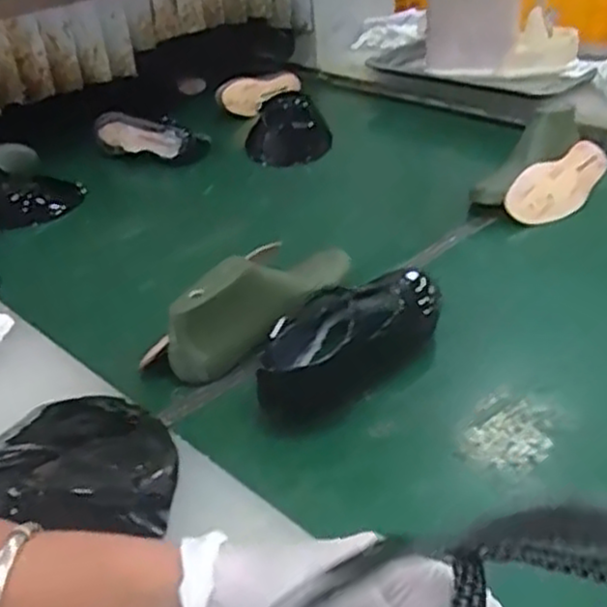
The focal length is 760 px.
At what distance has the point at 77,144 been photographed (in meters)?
1.224

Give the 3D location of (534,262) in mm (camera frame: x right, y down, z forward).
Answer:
(261, -46, 857)

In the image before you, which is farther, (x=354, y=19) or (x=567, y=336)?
(x=354, y=19)

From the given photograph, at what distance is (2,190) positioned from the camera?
3.485ft

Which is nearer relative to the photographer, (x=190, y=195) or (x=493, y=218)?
(x=493, y=218)

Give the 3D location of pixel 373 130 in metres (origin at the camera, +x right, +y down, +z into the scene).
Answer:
(0.128, -0.317, 1.387)

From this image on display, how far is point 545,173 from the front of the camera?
95.5 centimetres

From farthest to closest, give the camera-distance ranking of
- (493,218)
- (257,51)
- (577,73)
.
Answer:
(257,51) > (577,73) > (493,218)

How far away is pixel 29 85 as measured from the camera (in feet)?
3.776

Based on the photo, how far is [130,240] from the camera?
101.8cm

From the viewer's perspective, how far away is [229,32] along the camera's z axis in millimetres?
1384

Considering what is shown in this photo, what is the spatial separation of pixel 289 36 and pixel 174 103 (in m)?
0.264

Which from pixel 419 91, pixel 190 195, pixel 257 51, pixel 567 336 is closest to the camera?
pixel 567 336

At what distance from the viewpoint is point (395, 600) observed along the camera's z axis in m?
0.290

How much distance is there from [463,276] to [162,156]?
0.556 metres

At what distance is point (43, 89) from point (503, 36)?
730mm

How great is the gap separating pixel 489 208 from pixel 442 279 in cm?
15.9

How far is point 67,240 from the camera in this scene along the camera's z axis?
103.3cm

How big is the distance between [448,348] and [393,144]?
0.661 m

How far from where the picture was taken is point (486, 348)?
0.763 meters

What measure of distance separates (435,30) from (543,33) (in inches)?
7.00

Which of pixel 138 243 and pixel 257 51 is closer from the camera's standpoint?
pixel 138 243

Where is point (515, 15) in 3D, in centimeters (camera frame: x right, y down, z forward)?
(33.9, -45.9, 121.2)
